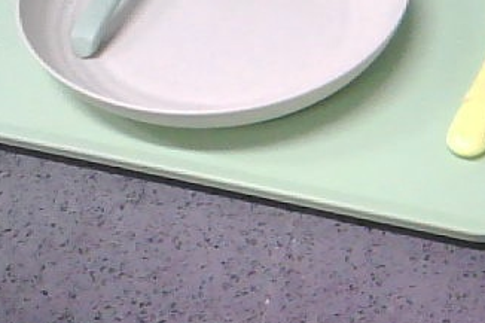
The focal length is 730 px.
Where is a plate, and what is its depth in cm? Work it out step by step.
Position in the image: (247, 32)
Edge pixels: (18, 22), (399, 22)
Span in the image = 399 - 18 = 381 px
Physical span ≈ 20.9 cm
Depth = focal length × physical span / span in the image = 730 × 20.9 / 381 = 40.0 cm
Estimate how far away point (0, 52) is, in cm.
43.2
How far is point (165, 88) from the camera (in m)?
0.409
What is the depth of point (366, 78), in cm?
41.4
